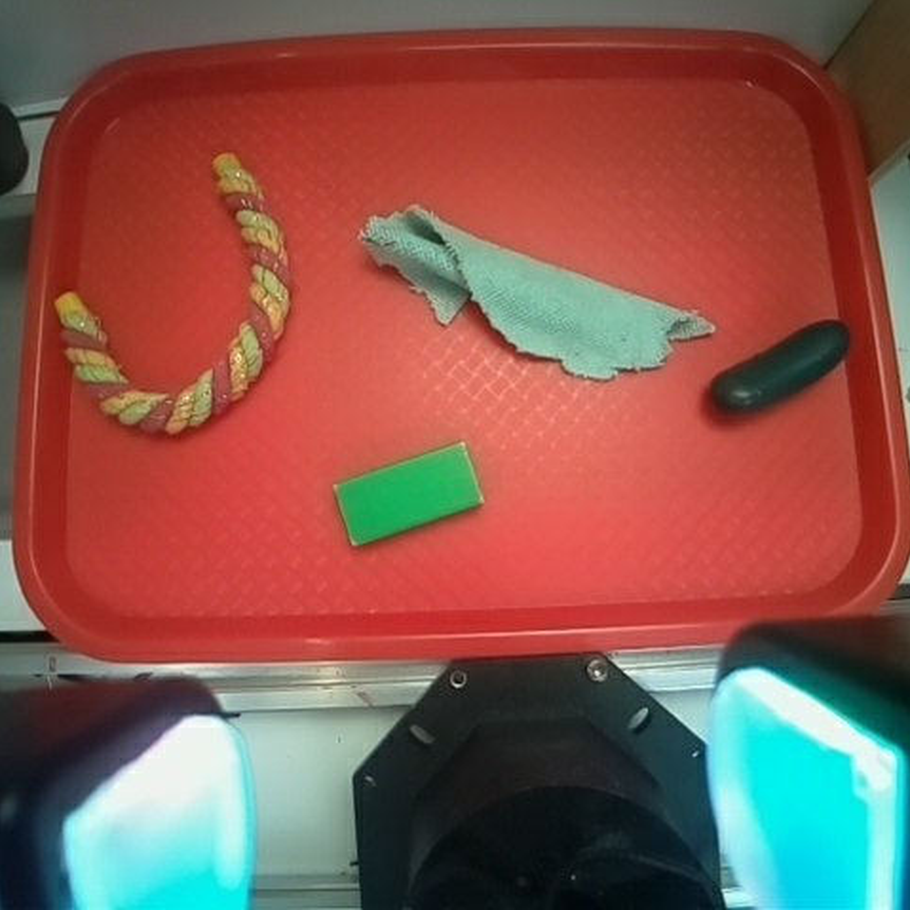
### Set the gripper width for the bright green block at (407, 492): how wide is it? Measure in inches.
About 1.2 inches.

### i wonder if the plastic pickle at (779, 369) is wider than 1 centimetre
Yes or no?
Yes.

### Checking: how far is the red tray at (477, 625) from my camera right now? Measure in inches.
About 10.9 inches.

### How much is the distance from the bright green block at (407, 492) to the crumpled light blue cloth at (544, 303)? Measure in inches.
About 4.2 inches.

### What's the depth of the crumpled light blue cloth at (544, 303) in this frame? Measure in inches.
About 11.4 inches.

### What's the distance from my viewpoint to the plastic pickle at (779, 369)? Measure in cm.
About 28.6 centimetres.

